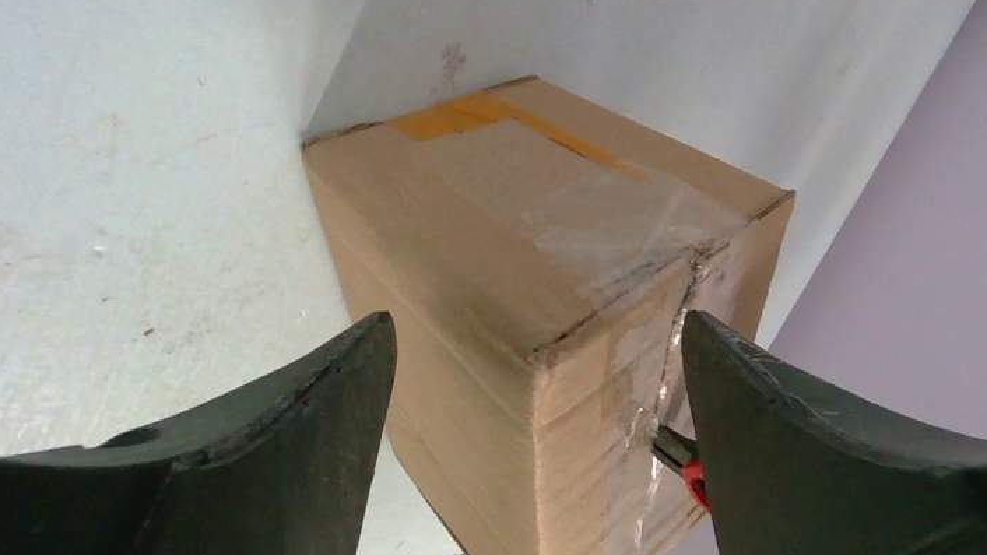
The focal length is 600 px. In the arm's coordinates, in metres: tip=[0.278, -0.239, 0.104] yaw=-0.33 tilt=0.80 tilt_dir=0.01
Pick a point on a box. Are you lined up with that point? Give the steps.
Box: at (533, 224)
Spot straight below the gripper: (538, 324)
Offset right in the image ≈ 0.015 m
Offset up in the image ≈ 0.015 m
Image right, in the arm's axes = (cos(yaw), sin(yaw)) = (cos(-0.33), sin(-0.33)) = (0.946, -0.324)
Image up, in the arm's axes = (-sin(yaw), cos(yaw)) = (0.324, 0.946)
Move = offset right · image right + offset up · image up = 0.015 · (0.946, -0.324) + 0.015 · (0.324, 0.946) = (0.019, 0.009) m
New position = tip + move = (0.278, -0.239) + (0.019, 0.009) = (0.297, -0.230) m
Distance to move = √(0.019² + 0.009²) = 0.021 m
Lined up (within 0.02 m)? 0.021 ≥ 0.02, so no
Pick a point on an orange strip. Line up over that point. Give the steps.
Orange strip: at (476, 111)
Spot straight below the gripper: (538, 324)
Offset right in the image ≈ 0.047 m (measured parallel to the ground, though from here the point appears left of the landing spot)
Offset up in the image ≈ 0.017 m
Image right, in the arm's axes = (cos(yaw), sin(yaw)) = (cos(-0.33), sin(-0.33)) = (0.946, -0.324)
Image up, in the arm's axes = (-sin(yaw), cos(yaw)) = (0.324, 0.946)
Move = offset right · image right + offset up · image up = 0.047 · (0.946, -0.324) + 0.017 · (0.324, 0.946) = (0.050, 0.001) m
New position = tip + move = (0.278, -0.239) + (0.050, 0.001) = (0.328, -0.238) m
Distance to move = √(0.050² + 0.001²) = 0.050 m
Lined up already (within 0.02 m)? 0.050 ≥ 0.02, so no
